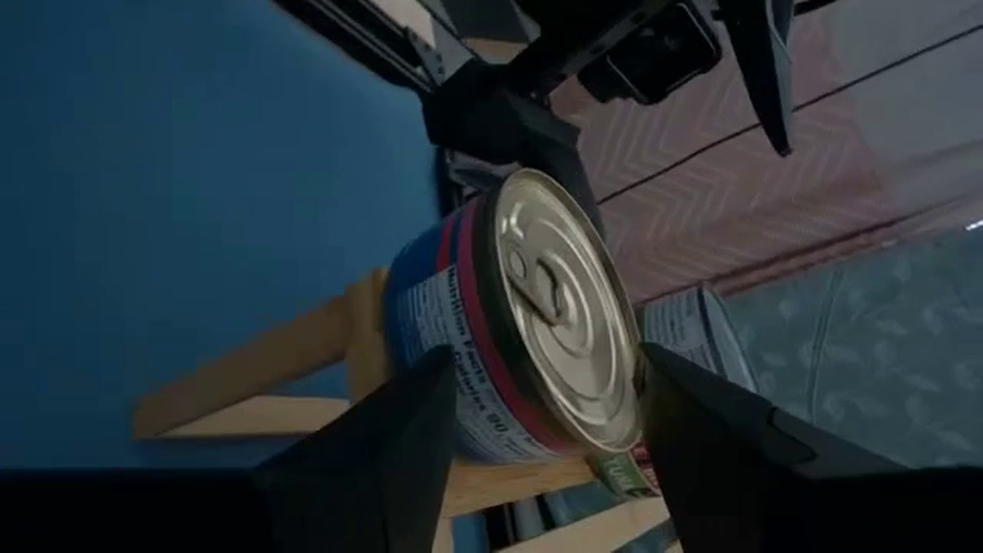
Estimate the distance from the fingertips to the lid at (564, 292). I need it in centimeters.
4.3 centimeters.

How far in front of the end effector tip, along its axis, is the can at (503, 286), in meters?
0.017 meters.

